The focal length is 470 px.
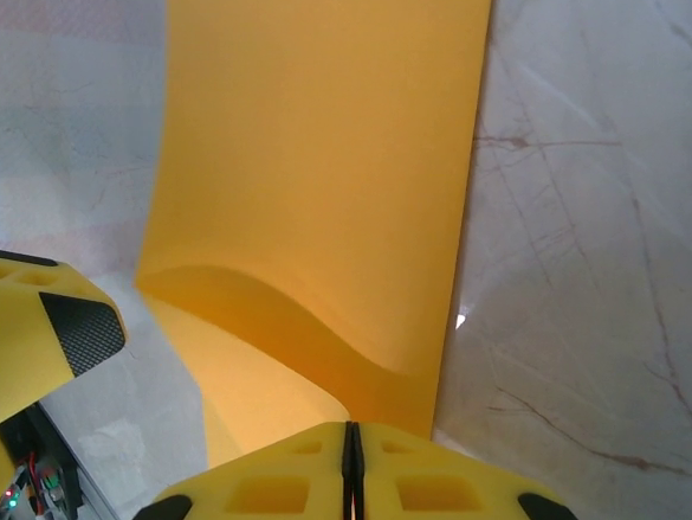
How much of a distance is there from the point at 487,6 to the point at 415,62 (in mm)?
15

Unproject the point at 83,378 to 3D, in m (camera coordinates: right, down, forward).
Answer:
(-0.158, 0.071, 0.277)

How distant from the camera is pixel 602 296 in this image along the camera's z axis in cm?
7.0

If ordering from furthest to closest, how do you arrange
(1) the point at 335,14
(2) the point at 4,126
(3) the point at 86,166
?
1. (2) the point at 4,126
2. (3) the point at 86,166
3. (1) the point at 335,14

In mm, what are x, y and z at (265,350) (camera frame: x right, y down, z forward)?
(-23, 26, 134)

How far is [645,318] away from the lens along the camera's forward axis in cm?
6.7

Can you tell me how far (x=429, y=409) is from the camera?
9.8cm

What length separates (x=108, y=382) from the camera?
0.798 ft

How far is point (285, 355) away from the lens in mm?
128

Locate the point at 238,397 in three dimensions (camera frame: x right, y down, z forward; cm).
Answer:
(-3.5, 4.5, 15.2)

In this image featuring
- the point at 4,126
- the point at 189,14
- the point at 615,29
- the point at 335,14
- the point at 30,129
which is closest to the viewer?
the point at 615,29

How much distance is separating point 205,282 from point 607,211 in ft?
0.381

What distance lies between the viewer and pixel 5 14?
8.41 inches

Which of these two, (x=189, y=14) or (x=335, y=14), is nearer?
(x=335, y=14)

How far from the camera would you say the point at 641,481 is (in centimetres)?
7.2

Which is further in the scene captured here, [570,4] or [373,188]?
[373,188]

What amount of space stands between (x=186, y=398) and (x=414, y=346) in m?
0.120

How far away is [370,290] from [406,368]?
1.8 cm

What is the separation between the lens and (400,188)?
90mm

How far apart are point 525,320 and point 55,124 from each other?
0.216 meters

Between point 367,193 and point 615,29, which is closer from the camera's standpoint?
point 615,29

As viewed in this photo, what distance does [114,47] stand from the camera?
0.154m

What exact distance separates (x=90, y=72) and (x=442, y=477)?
0.179 metres
